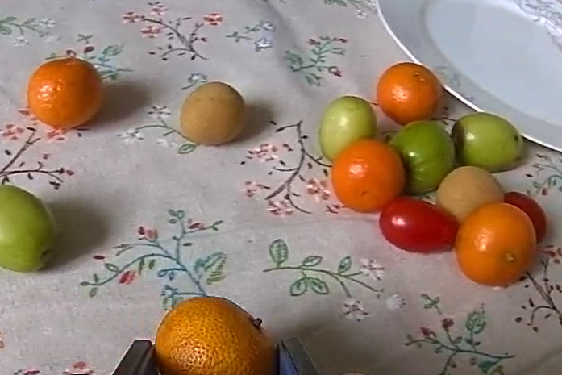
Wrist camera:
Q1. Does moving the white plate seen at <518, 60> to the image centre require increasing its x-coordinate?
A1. No.

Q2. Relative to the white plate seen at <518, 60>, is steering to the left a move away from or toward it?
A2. Away from.

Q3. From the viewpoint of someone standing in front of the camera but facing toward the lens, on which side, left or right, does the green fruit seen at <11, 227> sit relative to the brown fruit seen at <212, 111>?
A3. Right.

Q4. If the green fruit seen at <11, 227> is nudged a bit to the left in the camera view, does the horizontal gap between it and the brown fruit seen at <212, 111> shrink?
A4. No.

